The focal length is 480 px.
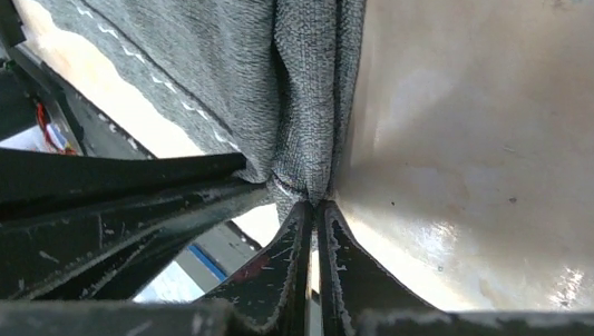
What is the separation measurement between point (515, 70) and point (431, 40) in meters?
0.018

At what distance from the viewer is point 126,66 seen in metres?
0.237

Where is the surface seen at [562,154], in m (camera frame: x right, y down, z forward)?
(0.047, -0.002, 0.082)

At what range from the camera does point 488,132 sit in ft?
0.303

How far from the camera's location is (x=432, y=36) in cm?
9.0

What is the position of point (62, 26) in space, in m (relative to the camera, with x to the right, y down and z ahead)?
(-0.135, -0.082, 0.282)

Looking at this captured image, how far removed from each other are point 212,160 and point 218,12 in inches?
1.67

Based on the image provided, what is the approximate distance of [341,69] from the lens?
11.3 centimetres

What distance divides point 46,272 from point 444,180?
0.089 metres

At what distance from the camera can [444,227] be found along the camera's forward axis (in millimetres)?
119

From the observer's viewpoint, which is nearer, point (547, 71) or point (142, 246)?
point (547, 71)

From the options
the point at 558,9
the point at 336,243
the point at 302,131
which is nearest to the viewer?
the point at 558,9

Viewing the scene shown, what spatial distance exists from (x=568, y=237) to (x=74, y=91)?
377mm

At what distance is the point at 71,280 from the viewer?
0.121m

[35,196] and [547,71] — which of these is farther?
[35,196]

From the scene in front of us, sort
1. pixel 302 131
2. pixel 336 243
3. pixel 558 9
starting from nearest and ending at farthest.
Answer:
pixel 558 9
pixel 336 243
pixel 302 131

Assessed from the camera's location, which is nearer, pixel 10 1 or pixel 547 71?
pixel 547 71

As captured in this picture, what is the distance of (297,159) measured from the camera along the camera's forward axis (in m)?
0.141

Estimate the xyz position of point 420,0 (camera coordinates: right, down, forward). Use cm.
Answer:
(2.3, -3.2, 8.8)

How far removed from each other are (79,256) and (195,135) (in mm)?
104

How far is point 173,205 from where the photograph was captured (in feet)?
0.423

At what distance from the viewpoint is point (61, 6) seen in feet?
0.863

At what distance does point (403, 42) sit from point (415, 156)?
0.029 m
